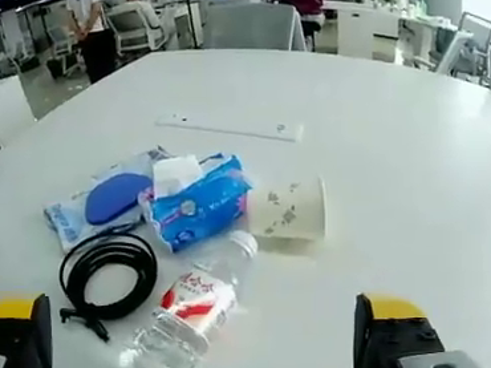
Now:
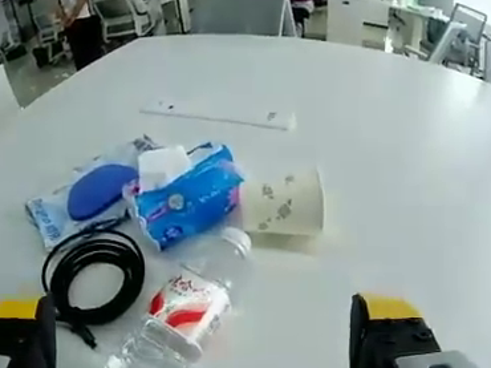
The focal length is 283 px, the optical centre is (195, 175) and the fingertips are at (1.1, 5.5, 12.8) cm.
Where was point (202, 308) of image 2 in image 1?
[209, 302]
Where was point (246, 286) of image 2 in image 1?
[252, 285]
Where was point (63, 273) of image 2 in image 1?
[79, 272]
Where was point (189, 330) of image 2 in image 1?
[197, 322]
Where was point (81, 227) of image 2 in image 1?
[98, 231]
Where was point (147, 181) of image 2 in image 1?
[162, 188]
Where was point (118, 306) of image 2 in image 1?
[131, 303]
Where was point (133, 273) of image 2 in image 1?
[146, 273]
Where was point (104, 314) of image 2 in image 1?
[117, 310]
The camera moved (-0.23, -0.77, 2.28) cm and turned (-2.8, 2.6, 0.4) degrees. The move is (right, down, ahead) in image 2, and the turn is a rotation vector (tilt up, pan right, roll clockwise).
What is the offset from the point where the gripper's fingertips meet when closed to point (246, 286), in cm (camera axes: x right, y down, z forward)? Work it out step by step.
Match in image 1: (252, 285)
Lens distortion: too large to triangulate
Depth by eye ≈ 26.3 cm
Right of the camera ≈ 5.0 cm
Down from the camera ≈ 11.1 cm
Offset = (right, down, depth) - fingertips = (5.0, 11.1, 26.3) - (1.1, 5.5, 12.8) = (3.9, 5.6, 13.5) cm
Would the fingertips close on that exact spot? no
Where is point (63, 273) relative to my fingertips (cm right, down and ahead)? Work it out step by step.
Match in image 1: (79, 272)
Lens distortion: large, but it has little effect on this depth
Without the rotation = (79, 272) rotated by (2.8, -2.6, -0.4) degrees = (66, 259)
Shift in y = 259 - 273 = -14 px
Pixels from centre = 259 - 175 = 84 px
Depth = (focal length · move down - pixels from centre · move ahead) / shift = (283 · (-0.77) - 84 · 2.28) / (-14) = (-217.91 - 191.52) / (-14) = -409.43 / (-14) = 29.2 cm
Right of the camera ≈ -15.5 cm
Down from the camera ≈ 11.5 cm
Offset = (right, down, depth) - fingertips = (-15.5, 11.5, 29.2) - (1.1, 5.5, 12.8) = (-16.6, 6.0, 16.4) cm
Would the fingertips close on that exact spot? no
